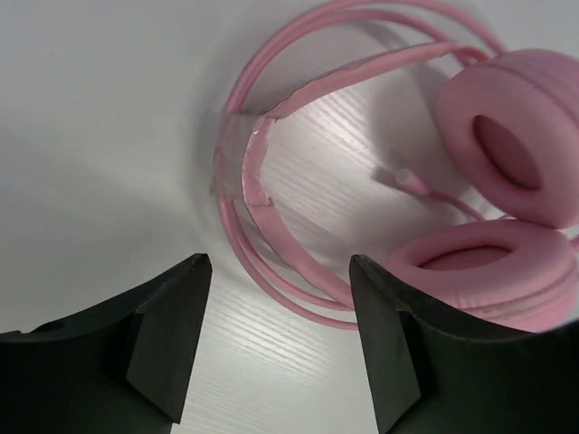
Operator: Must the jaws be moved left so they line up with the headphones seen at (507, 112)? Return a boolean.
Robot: False
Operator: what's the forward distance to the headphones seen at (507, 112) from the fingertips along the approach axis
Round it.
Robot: 6 centimeters
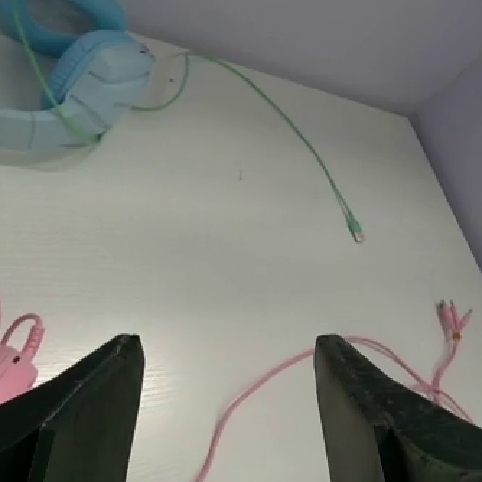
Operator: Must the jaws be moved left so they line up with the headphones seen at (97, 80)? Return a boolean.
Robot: True
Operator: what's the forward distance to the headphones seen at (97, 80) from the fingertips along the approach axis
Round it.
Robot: 34 centimeters
